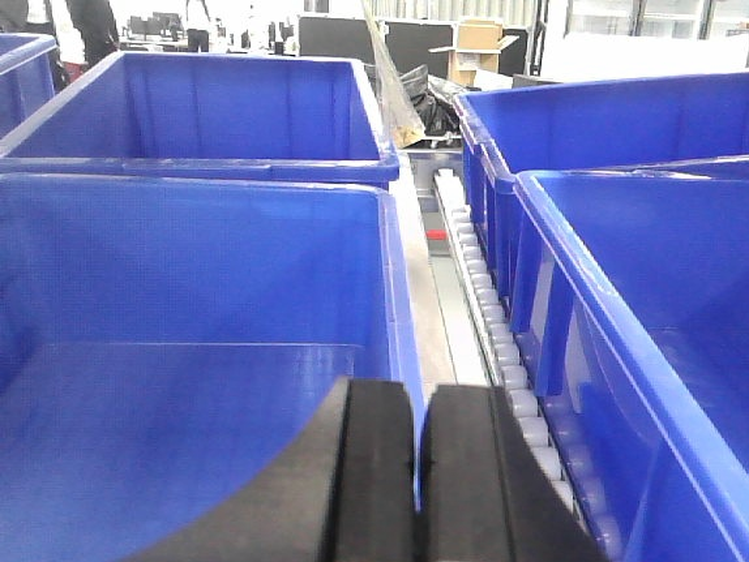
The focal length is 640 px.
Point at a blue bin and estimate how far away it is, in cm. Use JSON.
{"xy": [184, 116], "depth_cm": 94.7}
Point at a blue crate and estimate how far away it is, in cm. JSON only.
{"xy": [673, 313], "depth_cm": 66.0}
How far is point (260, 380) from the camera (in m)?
0.546
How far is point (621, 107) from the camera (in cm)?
91.9
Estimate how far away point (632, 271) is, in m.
0.635
